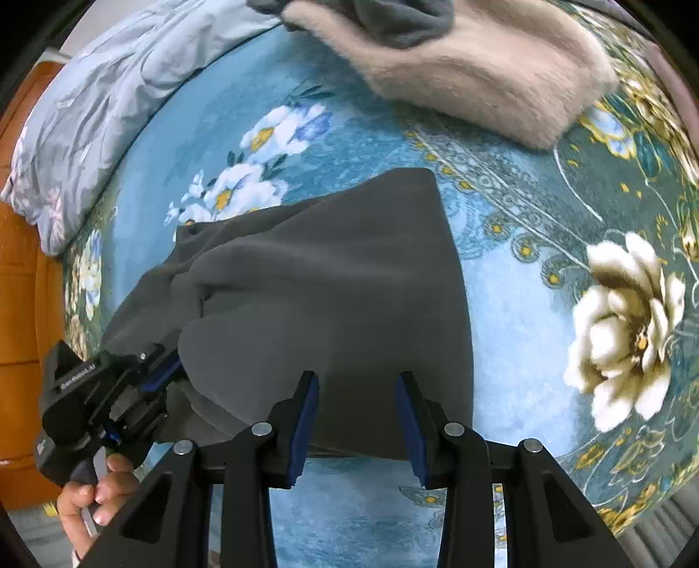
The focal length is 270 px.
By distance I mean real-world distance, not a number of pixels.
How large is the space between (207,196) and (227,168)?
0.125 feet

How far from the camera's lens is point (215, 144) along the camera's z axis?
0.243 meters

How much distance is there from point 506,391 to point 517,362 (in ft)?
0.070

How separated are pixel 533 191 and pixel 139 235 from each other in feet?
1.531

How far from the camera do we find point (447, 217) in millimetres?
172

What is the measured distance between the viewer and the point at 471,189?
166mm

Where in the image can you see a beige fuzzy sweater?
[480, 65]

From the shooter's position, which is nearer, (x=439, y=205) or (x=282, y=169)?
(x=439, y=205)

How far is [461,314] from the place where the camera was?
0.514ft

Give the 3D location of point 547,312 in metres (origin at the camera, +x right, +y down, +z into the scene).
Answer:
(0.132, 0.004, 0.149)

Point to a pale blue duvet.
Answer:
(109,83)

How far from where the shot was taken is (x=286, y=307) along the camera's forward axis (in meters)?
0.171

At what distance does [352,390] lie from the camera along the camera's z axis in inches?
6.15

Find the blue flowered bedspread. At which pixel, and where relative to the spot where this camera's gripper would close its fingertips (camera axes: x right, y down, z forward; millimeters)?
[516,315], offset (107, -31, 28)

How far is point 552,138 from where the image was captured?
0.419ft

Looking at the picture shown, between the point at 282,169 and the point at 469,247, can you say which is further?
the point at 282,169

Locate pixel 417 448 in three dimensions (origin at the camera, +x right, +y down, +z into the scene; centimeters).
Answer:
(2.0, 4.4, 7.4)

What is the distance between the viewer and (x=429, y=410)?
0.284 feet

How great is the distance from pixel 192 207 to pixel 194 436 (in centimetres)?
24.9

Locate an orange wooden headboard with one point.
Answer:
(22,306)

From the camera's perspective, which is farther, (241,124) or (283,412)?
(241,124)

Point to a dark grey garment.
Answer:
(393, 17)
